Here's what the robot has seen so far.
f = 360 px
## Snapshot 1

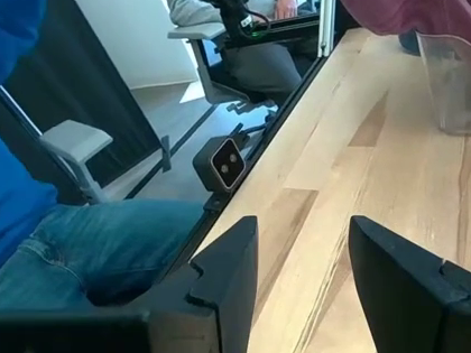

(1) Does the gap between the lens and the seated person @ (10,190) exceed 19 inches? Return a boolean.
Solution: True
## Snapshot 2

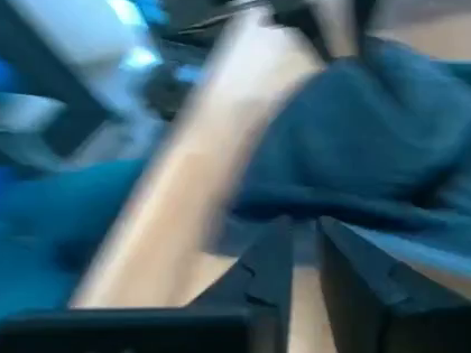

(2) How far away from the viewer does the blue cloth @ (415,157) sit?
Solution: About 7.1 inches
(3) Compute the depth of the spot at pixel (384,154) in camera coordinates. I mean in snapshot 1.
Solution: About 14.0 inches
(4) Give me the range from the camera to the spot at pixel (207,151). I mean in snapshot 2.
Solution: About 13.2 inches
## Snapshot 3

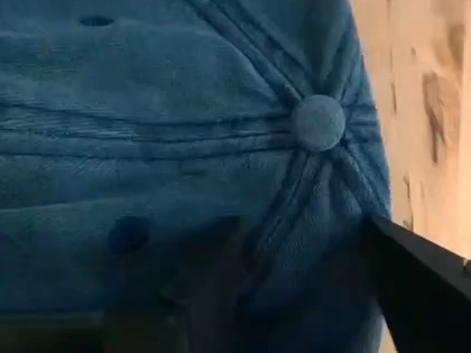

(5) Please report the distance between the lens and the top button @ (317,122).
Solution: About 4.1 inches
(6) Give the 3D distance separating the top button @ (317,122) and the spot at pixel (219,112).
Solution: About 1.1 inches
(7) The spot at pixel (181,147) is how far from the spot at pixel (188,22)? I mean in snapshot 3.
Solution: About 1.5 inches
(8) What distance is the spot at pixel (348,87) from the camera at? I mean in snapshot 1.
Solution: About 19.2 inches
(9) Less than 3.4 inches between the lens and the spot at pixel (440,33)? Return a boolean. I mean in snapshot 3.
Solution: False
